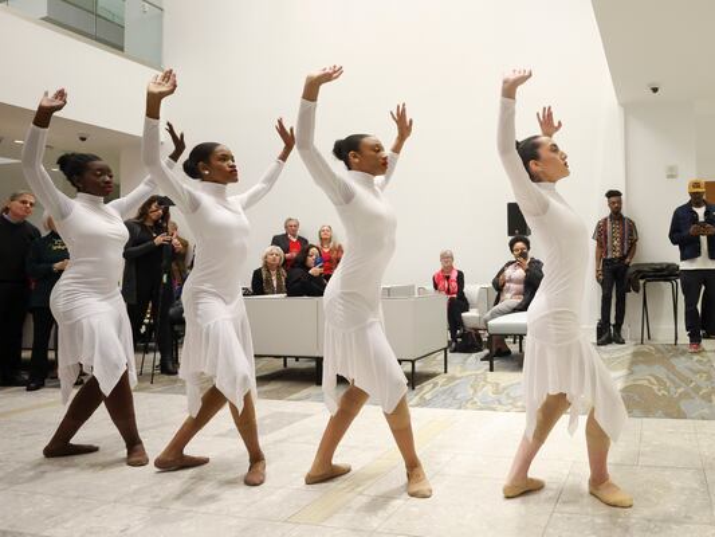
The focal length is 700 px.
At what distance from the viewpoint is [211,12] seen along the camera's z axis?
1063 cm

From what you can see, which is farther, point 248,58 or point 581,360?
point 248,58

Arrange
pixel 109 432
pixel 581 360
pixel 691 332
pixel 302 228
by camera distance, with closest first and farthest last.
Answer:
pixel 581 360, pixel 109 432, pixel 691 332, pixel 302 228

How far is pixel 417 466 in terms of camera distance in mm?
2753

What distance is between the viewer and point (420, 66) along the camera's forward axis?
936cm

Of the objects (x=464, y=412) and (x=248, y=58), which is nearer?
(x=464, y=412)

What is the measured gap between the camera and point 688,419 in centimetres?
393

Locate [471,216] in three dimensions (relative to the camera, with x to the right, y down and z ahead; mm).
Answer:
(1484, -673, 9074)

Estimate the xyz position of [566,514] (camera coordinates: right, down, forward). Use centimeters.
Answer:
(72, 84, 239)

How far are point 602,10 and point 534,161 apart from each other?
359 cm

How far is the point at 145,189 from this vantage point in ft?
11.3

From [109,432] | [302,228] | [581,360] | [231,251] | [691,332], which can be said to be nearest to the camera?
[581,360]

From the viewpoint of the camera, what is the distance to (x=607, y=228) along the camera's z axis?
8.00m

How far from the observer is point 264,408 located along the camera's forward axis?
4.60m

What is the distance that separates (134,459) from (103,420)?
122cm

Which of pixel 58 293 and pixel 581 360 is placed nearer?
pixel 581 360

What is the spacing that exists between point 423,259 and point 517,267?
7.66ft

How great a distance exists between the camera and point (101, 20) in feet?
30.1

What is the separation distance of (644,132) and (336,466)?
6.80m

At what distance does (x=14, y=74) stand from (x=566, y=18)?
665 centimetres

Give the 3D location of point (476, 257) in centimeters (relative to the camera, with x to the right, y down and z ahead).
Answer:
(155, -15, 903)

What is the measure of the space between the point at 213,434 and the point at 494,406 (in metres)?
1.83

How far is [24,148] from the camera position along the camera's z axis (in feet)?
9.91
